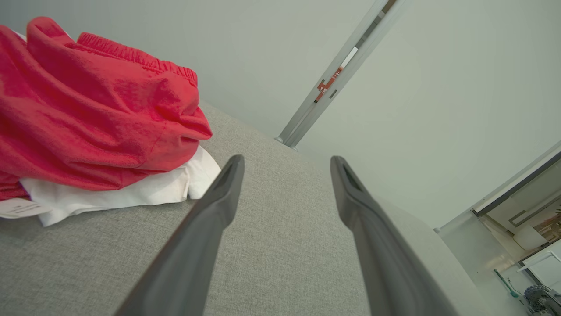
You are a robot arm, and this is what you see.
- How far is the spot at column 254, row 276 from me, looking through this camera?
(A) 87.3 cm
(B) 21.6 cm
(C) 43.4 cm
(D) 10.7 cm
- (B) 21.6 cm
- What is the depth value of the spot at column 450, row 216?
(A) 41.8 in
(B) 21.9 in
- (A) 41.8 in
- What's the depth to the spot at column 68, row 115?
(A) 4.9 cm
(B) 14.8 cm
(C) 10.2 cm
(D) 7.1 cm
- (B) 14.8 cm
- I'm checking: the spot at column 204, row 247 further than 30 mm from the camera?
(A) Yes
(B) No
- (A) Yes
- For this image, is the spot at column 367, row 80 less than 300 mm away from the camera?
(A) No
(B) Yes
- (A) No
